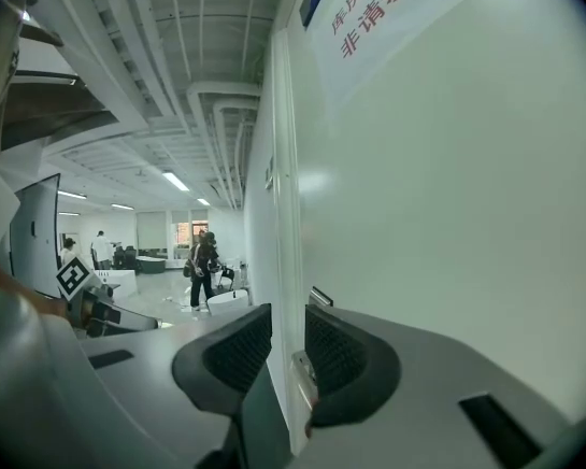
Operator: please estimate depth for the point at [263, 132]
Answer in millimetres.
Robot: Approximately 747 mm.
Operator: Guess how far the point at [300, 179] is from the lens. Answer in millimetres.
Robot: Maybe 343 mm.
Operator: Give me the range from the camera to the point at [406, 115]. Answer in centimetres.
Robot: Somewhere near 10.1 cm.
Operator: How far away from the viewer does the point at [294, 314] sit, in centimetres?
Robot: I'd estimate 39.7 cm.
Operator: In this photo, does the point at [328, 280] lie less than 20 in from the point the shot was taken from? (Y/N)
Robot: Y
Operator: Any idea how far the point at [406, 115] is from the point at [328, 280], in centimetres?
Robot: Roughly 23.5 cm in a straight line.
